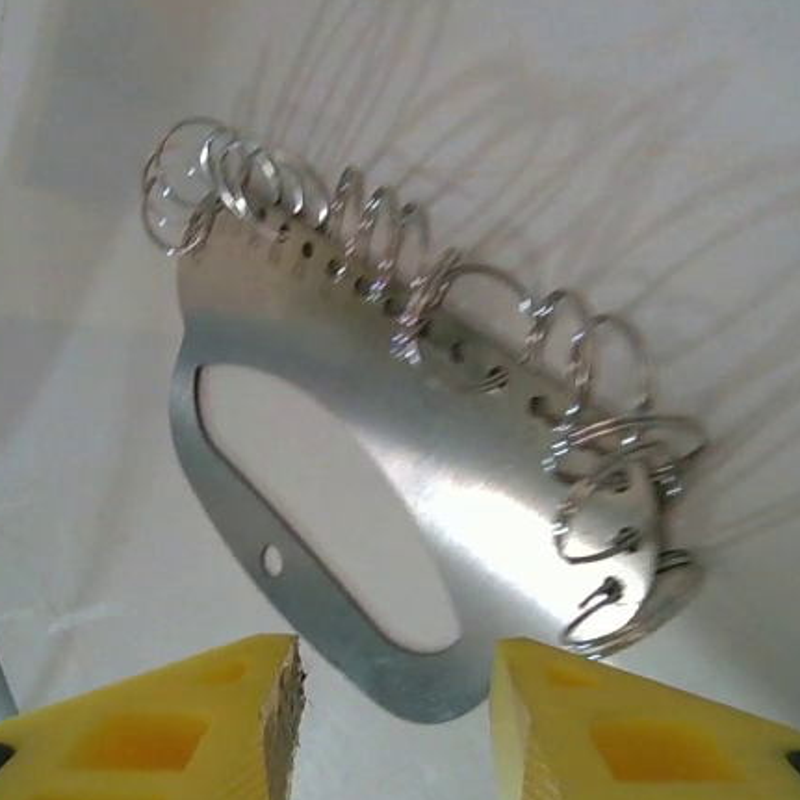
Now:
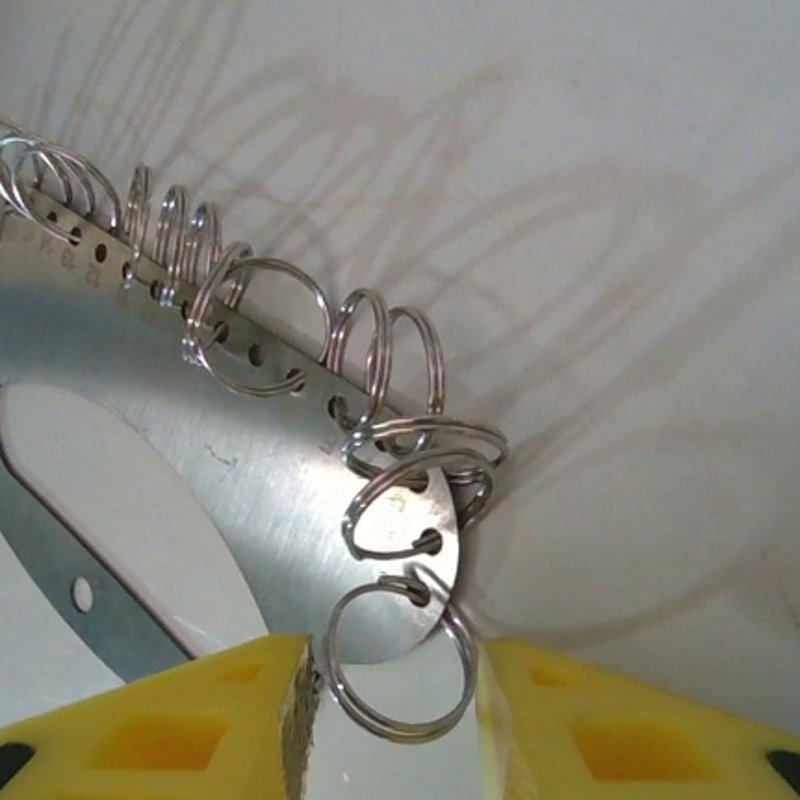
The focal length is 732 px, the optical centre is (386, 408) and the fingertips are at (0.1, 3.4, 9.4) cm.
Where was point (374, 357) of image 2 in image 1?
[575, 361]
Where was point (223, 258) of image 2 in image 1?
[436, 264]
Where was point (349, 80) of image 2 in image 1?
[551, 76]
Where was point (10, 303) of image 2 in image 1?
[216, 291]
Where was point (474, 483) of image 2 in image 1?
[673, 481]
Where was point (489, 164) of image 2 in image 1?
[693, 153]
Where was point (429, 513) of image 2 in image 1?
[629, 511]
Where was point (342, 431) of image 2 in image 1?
[543, 427]
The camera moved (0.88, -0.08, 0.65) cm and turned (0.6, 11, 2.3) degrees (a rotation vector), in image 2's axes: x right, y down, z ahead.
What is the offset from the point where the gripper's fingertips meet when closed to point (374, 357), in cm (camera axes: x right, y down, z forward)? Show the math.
Same point in image 1: (575, 361)
Lens distortion: small
Without the rotation = (575, 361) rotated by (-0.6, -11, -2.3) degrees = (429, 365)
Parallax in x = 429 - 374 = 55 px
Pixels from centre = 429 - 386 = 43 px
Depth = (focal length * move right - pixels from centre * move ahead) / parallax = (732 * 0.88 - 43 * 0.65) / 55 = (644.16 - 27.95) / 55 = 616.21 / 55 = 11.2 cm
Right of the camera = (x - centre x) * depth / focal length = (374 - 386) * 11.2 / 732 = -0.2 cm
Down from the camera = (y - centre y) * depth / focal length = (357 - 408) * 11.2 / 732 = -0.8 cm
Offset = (right, down, depth) - fingertips = (-0.2, -0.8, 11.2) - (0.1, 3.4, 9.4) = (-0.3, -4.2, 1.8) cm
Is that point where the fingertips would close? no
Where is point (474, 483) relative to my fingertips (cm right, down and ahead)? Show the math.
Same point in image 1: (673, 481)
Lens distortion: small
Without the rotation = (673, 481) rotated by (-0.6, -11, -2.3) degrees = (523, 476)
Parallax in x = 523 - 474 = 49 px
Pixels from centre = 523 - 386 = 137 px
Depth = (focal length * move right - pixels from centre * move ahead) / parallax = (732 * 0.88 - 137 * 0.65) / 49 = (644.16 - 89.05) / 49 = 555.11 / 49 = 11.3 cm
Right of the camera = (x - centre x) * depth / focal length = (474 - 386) * 11.3 / 732 = 1.4 cm
Down from the camera = (y - centre y) * depth / focal length = (483 - 408) * 11.3 / 732 = 1.2 cm
Offset = (right, down, depth) - fingertips = (1.4, 1.2, 11.3) - (0.1, 3.4, 9.4) = (1.3, -2.2, 1.9) cm
Is that point where the fingertips would close? no
